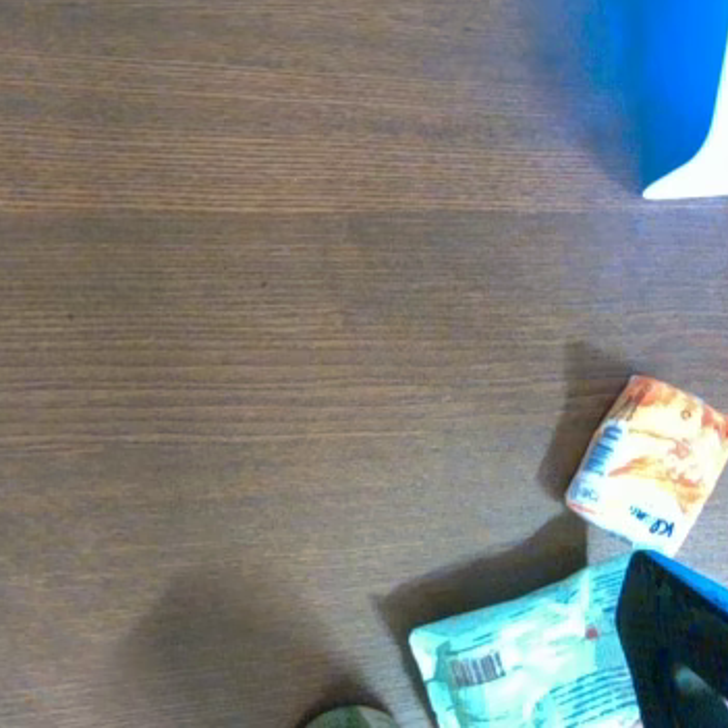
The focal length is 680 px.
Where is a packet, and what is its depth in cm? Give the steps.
Position in the image: (666, 440)
Endpoints: (616, 531), (690, 394)
Apparent size = sqrt((690 - 616)^2 + (531 - 394)^2) = 156 px
True size: about 7.5 cm
Depth = focal length * true size / apparent size = 680 * 7.5 / 156 = 32.7 cm
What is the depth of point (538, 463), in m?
0.34
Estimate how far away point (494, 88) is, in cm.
32.8
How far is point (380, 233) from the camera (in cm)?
31.9
